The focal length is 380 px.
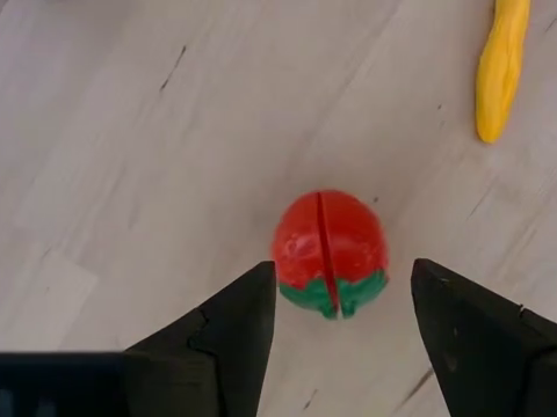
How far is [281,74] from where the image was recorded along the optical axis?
0.152m

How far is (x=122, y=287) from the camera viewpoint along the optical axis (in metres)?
0.156

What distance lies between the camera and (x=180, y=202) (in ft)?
0.507

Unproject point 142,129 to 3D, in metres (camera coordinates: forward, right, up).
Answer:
(0.154, -0.054, 0.032)

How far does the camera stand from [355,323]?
6.05 inches

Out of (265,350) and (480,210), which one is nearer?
(265,350)

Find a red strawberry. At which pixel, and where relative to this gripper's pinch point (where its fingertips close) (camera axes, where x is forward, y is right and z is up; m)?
(331, 253), offset (0.010, 0.000, 0.006)

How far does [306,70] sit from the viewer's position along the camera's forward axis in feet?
0.496

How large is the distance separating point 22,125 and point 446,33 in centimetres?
17.4

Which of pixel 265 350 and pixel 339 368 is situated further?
pixel 339 368

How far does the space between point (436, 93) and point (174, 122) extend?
107 millimetres

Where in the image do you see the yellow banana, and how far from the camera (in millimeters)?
(501, 67), 140 millimeters

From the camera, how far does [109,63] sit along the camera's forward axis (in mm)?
154

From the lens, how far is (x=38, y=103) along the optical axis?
0.508 ft

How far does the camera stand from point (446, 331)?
7.1 centimetres

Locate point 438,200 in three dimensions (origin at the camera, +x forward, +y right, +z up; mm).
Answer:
(151, 66, 3)

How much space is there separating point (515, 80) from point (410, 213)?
0.215 ft

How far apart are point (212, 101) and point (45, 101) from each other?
0.066 meters
